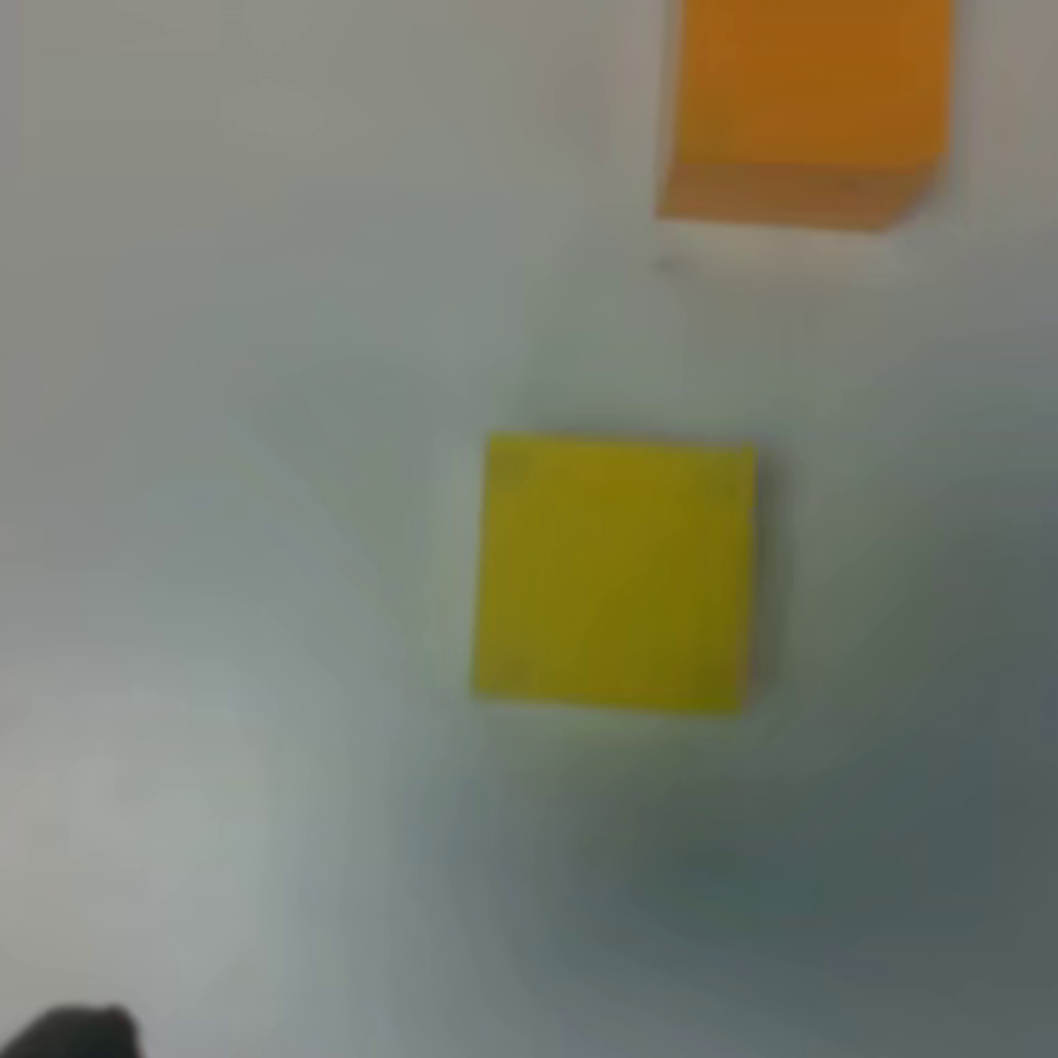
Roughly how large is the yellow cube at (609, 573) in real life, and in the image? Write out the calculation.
True span ≈ 4.1 cm
Edge pixels: (478, 566), (753, 581)
Apparent span = √((753 - 478)² + (581 - 566)²) = 275 px
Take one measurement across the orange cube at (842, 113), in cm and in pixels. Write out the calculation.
True span ≈ 4.2 cm
Edge pixels: (670, 108), (950, 117)
Apparent span = √((950 - 670)² + (117 - 108)²) = 280 px
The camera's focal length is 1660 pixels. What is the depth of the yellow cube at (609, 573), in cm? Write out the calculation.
Depth = focal length · true span / apparent span = 1660 · 4.1 / 275 = 24.7 cm
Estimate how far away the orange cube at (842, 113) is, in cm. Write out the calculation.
Depth = focal length · true span / apparent span = 1660 · 4.2 / 280 = 24.9 cm
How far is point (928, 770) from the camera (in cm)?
28.5
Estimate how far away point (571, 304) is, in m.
0.286
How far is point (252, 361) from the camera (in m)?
0.283
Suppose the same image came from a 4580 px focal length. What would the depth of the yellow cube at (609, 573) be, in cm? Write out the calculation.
Depth = focal length · true span / apparent span = 4580 · 4.1 / 275 = 68.3 cm
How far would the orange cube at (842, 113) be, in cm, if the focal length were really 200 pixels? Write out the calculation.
Depth = focal length · true span / apparent span = 200 · 4.2 / 280 = 3.0 cm
